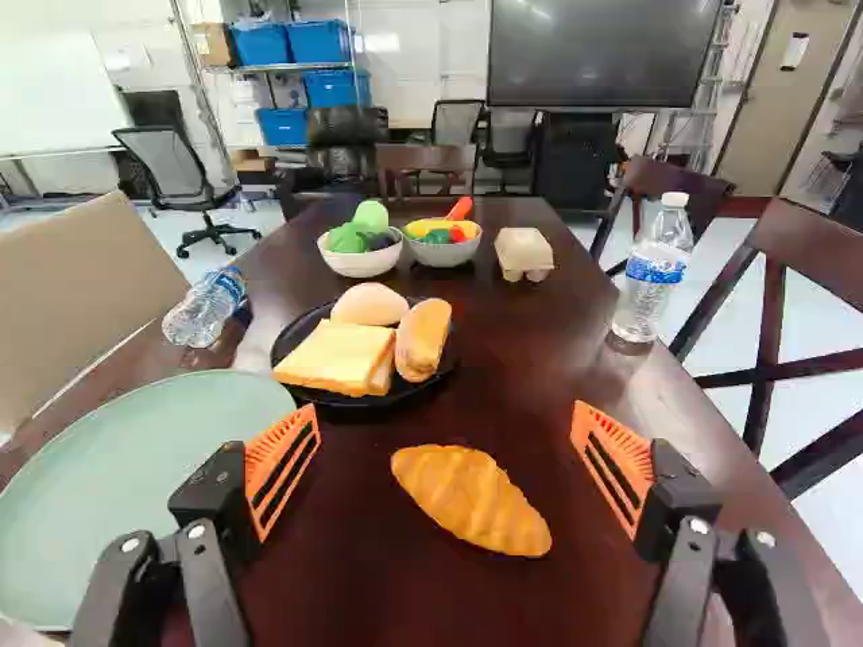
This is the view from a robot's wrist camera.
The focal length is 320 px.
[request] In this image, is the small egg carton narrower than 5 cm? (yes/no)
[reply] no
